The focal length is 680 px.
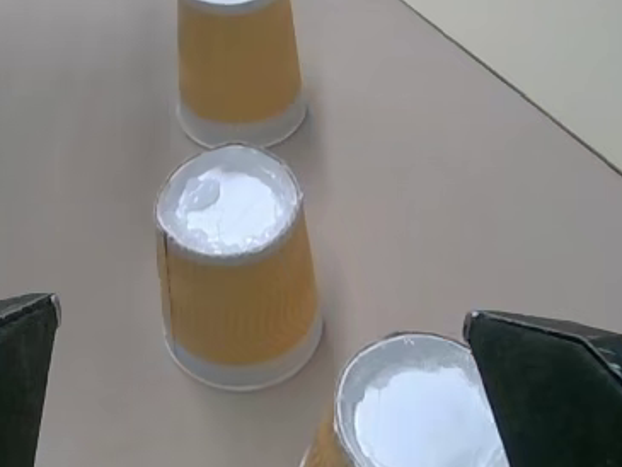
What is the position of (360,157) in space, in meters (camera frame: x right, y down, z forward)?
(0.025, -0.040, 0.371)

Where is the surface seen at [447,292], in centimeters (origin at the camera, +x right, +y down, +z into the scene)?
(6.1, 2.7, 31.6)

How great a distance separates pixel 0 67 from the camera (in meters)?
0.420

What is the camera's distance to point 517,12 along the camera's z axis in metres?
0.454

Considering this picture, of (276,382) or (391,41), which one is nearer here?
(276,382)

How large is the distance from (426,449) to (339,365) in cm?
10.4

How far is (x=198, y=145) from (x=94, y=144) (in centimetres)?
6.0

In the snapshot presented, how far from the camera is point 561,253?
1.090 ft

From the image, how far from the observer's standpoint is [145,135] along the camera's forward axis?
14.98 inches

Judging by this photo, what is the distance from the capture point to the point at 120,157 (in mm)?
369

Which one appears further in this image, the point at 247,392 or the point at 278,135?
the point at 278,135

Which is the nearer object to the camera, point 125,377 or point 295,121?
point 125,377

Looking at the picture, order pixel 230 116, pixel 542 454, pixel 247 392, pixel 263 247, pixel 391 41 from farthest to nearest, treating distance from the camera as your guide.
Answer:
pixel 391 41
pixel 230 116
pixel 247 392
pixel 263 247
pixel 542 454

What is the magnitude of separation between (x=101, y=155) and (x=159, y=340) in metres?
0.128

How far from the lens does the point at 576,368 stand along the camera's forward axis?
0.080 meters

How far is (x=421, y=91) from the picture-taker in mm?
406

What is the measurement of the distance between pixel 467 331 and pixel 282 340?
162 millimetres

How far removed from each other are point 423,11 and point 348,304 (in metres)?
0.233

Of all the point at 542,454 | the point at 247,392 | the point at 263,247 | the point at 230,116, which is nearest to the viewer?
the point at 542,454

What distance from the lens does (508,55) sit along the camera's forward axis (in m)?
0.426

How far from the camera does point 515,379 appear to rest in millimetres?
94

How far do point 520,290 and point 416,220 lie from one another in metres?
0.059

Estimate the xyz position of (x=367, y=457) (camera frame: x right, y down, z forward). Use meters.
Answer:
(0.015, 0.062, 0.186)
